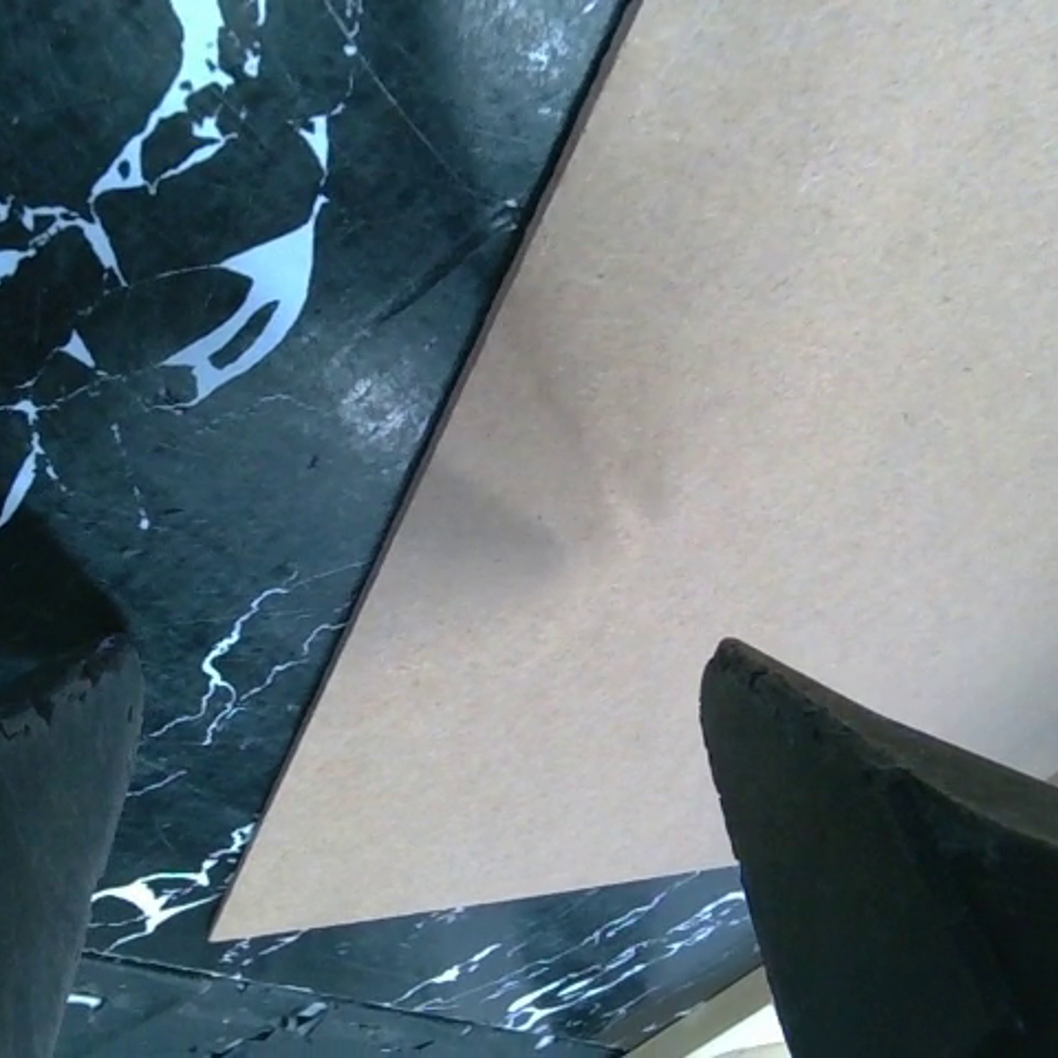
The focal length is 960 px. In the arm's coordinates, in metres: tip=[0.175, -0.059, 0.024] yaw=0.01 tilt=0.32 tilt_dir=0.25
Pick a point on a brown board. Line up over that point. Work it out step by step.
Brown board: at (920, 413)
Spot straight below the gripper: (394, 591)
Error right in the picture ≈ 0.096 m
Error up in the picture ≈ 0.015 m
Picture right, in the arm's axes = (cos(yaw), sin(yaw)) = (cos(0.01), sin(0.01)) = (1.000, 0.010)
Picture up, in the arm's axes = (-sin(yaw), cos(yaw)) = (-0.010, 1.000)
Move = error right × picture right + error up × picture up = 0.096 × (1.000, 0.010) + 0.015 × (-0.010, 1.000) = (0.096, 0.016) m
Target = tip + move = (0.175, -0.059) + (0.096, 0.016) = (0.271, -0.043) m
Distance to move = √(0.096² + 0.016²) = 0.097 m
Lined up to begin with (within 0.02 m)? 0.097 ≥ 0.02, so no
